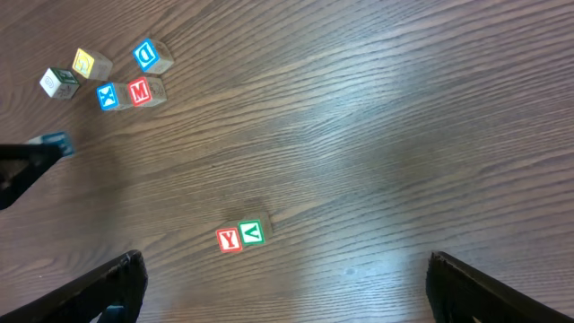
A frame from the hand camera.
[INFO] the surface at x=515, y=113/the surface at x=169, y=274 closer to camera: the surface at x=515, y=113
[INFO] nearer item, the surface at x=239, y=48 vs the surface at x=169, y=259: the surface at x=239, y=48
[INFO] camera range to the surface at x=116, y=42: 39.6cm
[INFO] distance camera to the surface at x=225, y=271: 40.7cm
